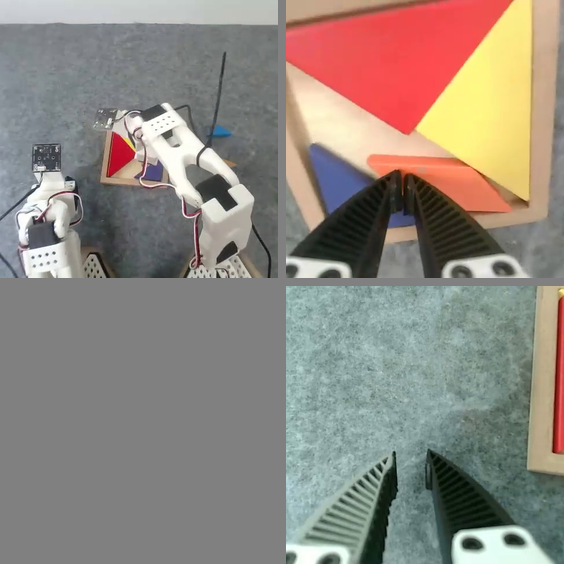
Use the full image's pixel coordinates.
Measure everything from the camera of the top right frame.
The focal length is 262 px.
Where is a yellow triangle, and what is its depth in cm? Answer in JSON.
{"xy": [486, 116], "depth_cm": 11.3}
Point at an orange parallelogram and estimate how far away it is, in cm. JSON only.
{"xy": [457, 180], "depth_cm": 12.8}
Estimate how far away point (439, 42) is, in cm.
10.0
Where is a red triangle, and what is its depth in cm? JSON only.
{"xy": [388, 64], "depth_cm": 10.3}
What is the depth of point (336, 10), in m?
0.097
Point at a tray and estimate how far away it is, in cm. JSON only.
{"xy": [544, 87], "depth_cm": 10.8}
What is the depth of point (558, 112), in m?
0.125
